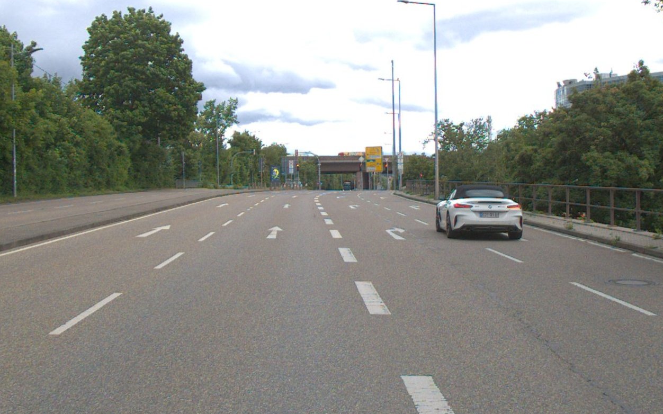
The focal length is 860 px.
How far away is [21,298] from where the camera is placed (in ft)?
35.4

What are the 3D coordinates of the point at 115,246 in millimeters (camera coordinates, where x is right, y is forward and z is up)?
(-4764, 18946, -826)

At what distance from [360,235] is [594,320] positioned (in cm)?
1343

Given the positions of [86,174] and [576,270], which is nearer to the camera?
[576,270]

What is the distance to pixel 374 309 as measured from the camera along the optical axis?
395 inches

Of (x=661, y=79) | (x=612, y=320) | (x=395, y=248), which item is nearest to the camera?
(x=612, y=320)

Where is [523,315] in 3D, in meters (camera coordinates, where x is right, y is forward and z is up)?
(2.18, 9.75, -1.17)

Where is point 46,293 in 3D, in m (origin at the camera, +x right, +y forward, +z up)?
(-3.76, 11.39, -1.08)

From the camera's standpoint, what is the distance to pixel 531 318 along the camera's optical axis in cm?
952

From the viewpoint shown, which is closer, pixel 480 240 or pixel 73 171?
pixel 480 240

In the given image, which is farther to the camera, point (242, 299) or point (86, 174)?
point (86, 174)

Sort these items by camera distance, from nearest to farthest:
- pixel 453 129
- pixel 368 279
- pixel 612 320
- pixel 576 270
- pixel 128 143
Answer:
pixel 612 320, pixel 368 279, pixel 576 270, pixel 453 129, pixel 128 143

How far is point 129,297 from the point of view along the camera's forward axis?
11.0 m

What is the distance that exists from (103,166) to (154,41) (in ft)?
51.0

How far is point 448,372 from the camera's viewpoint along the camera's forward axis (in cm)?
685

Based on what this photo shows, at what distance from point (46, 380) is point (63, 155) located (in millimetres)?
53598

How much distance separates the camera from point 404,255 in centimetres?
1700

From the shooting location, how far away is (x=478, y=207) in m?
20.5

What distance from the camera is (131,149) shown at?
75107 mm

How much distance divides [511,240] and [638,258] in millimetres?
4714

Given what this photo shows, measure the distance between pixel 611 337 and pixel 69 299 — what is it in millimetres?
6433

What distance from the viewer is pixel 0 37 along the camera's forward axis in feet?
167

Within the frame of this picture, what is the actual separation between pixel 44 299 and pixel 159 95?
6700 cm
